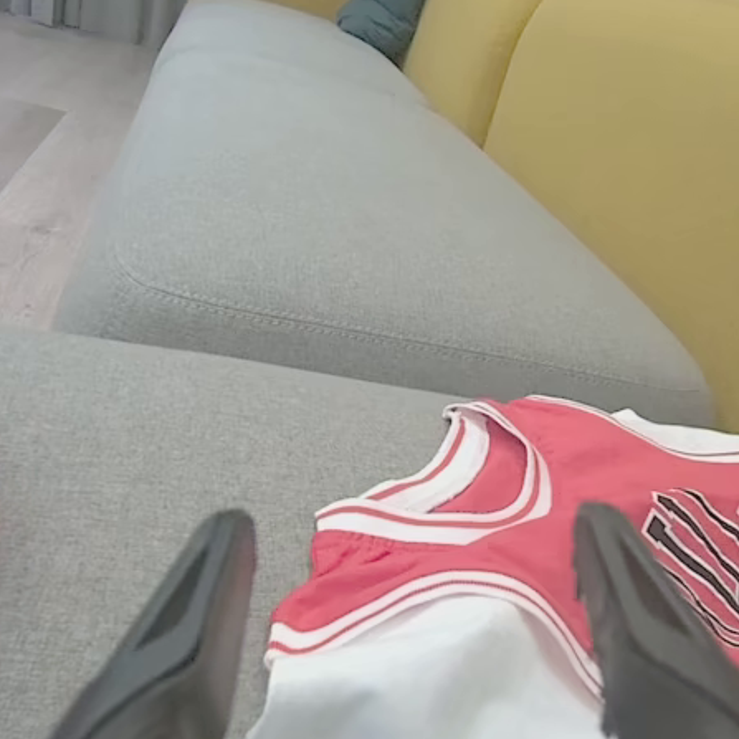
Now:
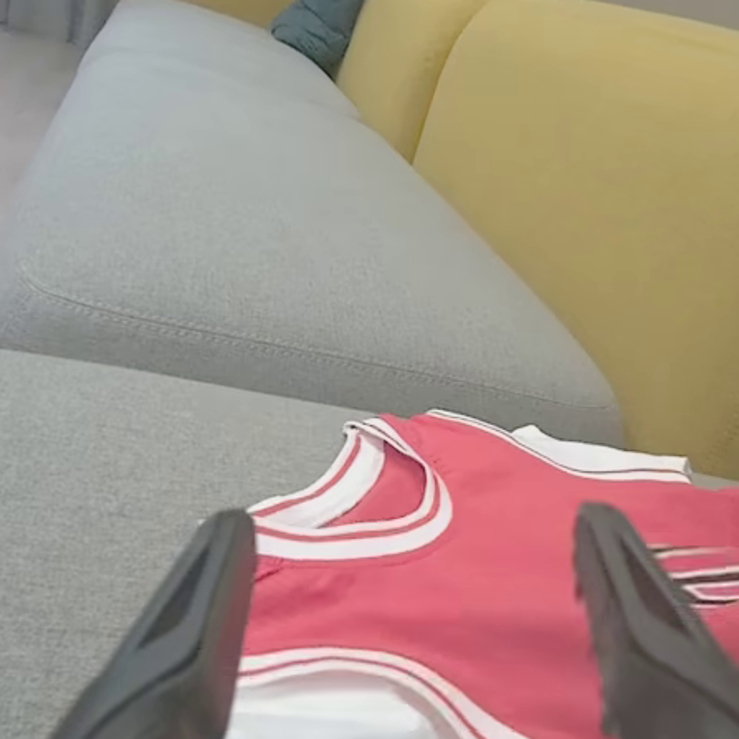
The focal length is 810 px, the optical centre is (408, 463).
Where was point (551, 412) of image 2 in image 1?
[642, 395]
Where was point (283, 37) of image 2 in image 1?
[349, 28]
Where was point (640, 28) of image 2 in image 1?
[724, 1]
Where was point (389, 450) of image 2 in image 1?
[496, 432]
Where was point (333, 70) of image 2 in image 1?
[399, 59]
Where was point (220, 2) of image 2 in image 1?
out of view
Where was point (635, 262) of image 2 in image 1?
[724, 241]
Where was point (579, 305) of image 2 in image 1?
[664, 287]
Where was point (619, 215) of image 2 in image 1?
[706, 194]
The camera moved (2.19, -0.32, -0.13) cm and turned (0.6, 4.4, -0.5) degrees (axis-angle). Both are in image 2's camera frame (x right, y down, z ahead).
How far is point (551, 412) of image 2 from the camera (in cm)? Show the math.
Match in image 1: (642, 395)
Lens distortion: small
Without the rotation = (642, 395) rotated by (-0.6, -4.4, 0.5) degrees = (576, 406)
Shift in x = 576 − 551 = 25 px
Pixels from centre = 576 − 408 = 168 px
Depth = (focal length × move right − pixels from centre × move ahead) / shift = (810 × 2.19 − 168 × (-0.13)) / 25 = (1773.9 − (-21.84)) / 25 = 1795.74 / 25 = 71.8 cm
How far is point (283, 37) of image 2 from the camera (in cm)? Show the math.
Match in image 1: (349, 28)
Lens distortion: small
Without the rotation = (349, 28) rotated by (-0.6, -4.4, 0.5) degrees = (290, 35)
Shift in x = 290 − 283 = 7 px, too small to triangulate
Depth ≈ 223.9 cm
